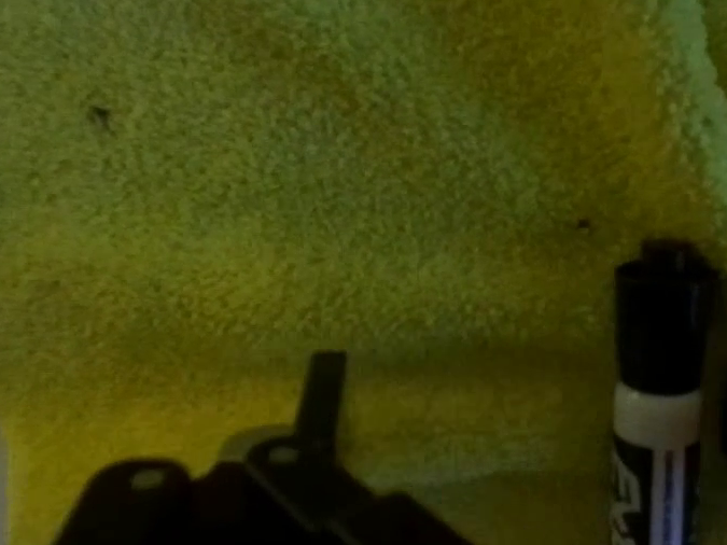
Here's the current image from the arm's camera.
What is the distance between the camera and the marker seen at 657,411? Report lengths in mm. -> 155 millimeters
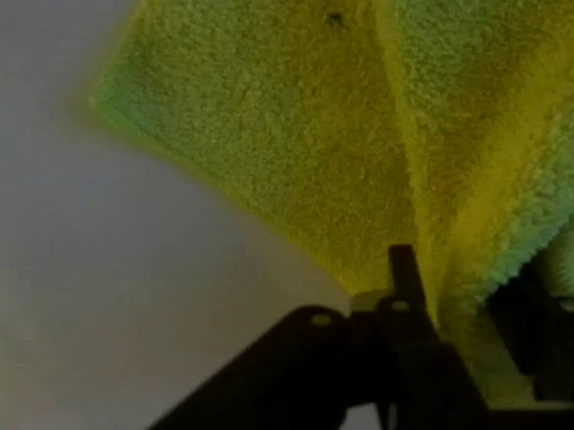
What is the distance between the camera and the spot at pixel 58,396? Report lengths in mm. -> 301 millimeters
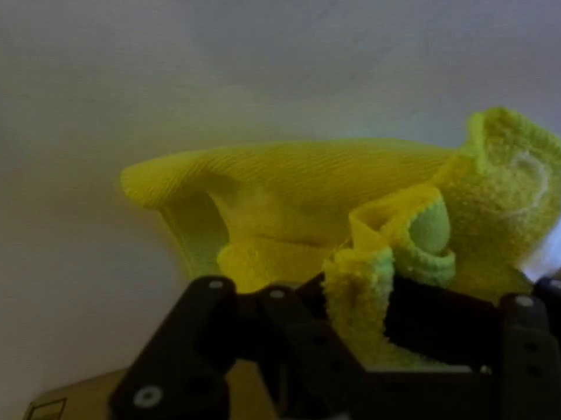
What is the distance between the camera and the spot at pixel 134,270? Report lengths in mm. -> 302 millimeters
